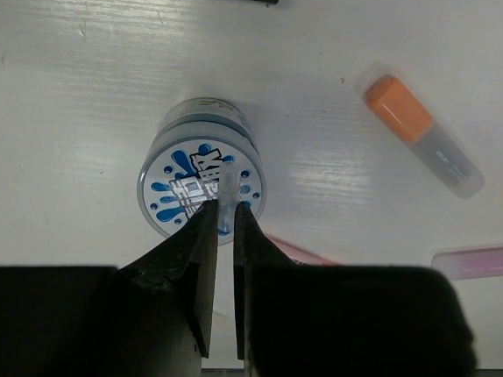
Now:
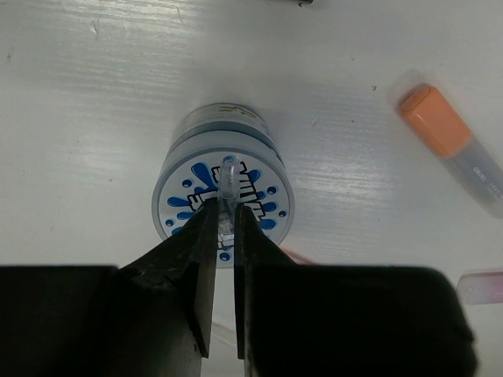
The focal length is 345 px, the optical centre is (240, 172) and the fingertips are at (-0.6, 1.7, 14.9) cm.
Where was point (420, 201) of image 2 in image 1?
[391, 184]
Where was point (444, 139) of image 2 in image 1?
[408, 126]
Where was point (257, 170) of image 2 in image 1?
[230, 156]
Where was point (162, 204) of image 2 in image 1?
[146, 190]
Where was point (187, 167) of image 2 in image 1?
[167, 154]
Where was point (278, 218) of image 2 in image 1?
[252, 200]
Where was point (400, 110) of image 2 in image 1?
[367, 100]
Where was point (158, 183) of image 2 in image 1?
[142, 170]
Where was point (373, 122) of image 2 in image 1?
[344, 112]
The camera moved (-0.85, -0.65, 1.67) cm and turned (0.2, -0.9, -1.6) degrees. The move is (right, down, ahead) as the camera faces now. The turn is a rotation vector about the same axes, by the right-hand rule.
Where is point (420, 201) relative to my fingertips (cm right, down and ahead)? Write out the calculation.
In image 1: (391, 184)
Lens distortion: small
With the camera's turn undone = (391, 184) rotated by (-0.2, 0.9, 1.6) degrees = (397, 190)
Parallax in x = 397 - 420 = -23 px
Pixels from centre = 397 - 240 = 157 px
Depth = (focal length · move right - pixels from centre · move ahead) / parallax = (345 · (-0.85) - 157 · 1.67) / (-23) = (-293.25 - 262.19) / (-23) = -555.44 / (-23) = 24.1 cm
Right of the camera = (x - centre x) · depth / focal length = (420 - 240) · 24.1 / 345 = 12.6 cm
Down from the camera = (y - centre y) · depth / focal length = (201 - 172) · 24.1 / 345 = 2.0 cm
From the fingertips = (right, down, depth) - fingertips = (12.6, 2.0, 24.1) - (-0.6, 1.7, 14.9) = (13.2, 0.3, 9.2) cm
Between the fingers? no
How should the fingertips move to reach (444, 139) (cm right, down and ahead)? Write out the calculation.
In image 1: (408, 126)
Lens distortion: small
With the camera's turn undone = (408, 126) rotated by (-0.2, 0.9, 1.6) degrees = (416, 132)
Parallax in x = 416 - 444 = -28 px
Pixels from centre = 416 - 240 = 176 px
Depth = (focal length · move right - pixels from centre · move ahead) / parallax = (345 · (-0.85) - 176 · 1.67) / (-28) = (-293.25 - 293.92) / (-28) = -587.17 / (-28) = 21.0 cm
Right of the camera ≈ 12.6 cm
Down from the camera ≈ -2.0 cm
From the fingertips = (right, down, depth) - fingertips = (12.6, -2.0, 21.0) - (-0.6, 1.7, 14.9) = (13.2, -3.7, 6.1) cm
Between the fingers? no
